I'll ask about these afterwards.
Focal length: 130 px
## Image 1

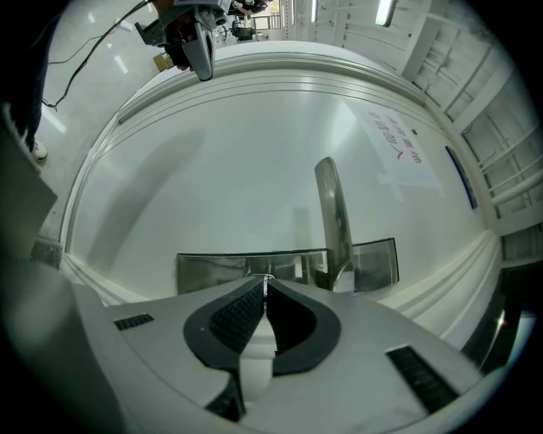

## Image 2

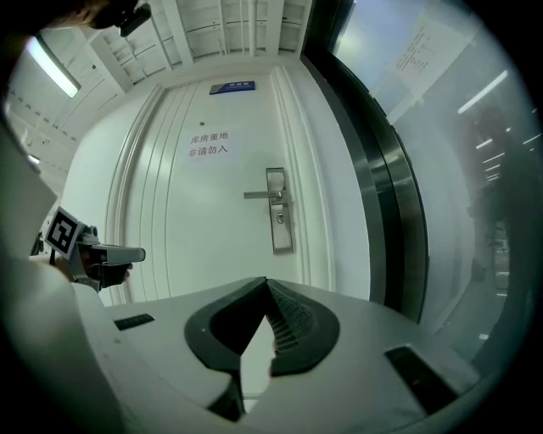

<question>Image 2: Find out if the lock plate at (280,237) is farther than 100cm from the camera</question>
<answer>no</answer>
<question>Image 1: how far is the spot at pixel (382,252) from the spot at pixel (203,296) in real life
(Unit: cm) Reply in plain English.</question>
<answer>Best guess: 22.7cm.</answer>
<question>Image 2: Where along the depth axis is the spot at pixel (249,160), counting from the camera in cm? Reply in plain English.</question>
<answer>I'd say 51.7cm.</answer>
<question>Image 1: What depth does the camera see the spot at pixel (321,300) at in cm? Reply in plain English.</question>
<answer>The depth is 6.1cm.</answer>
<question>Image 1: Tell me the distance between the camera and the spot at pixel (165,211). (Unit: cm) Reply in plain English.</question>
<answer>It's roughly 19.1cm from the lens.</answer>
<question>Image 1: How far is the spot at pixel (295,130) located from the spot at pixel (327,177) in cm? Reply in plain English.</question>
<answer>Just about 17.9cm.</answer>
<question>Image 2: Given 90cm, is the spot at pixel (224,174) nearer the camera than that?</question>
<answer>yes</answer>
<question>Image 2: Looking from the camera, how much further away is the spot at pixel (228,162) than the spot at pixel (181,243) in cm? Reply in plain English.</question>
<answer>The gap is 7.7cm.</answer>
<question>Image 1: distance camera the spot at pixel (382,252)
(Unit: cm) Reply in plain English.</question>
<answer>Approximately 15.3cm.</answer>
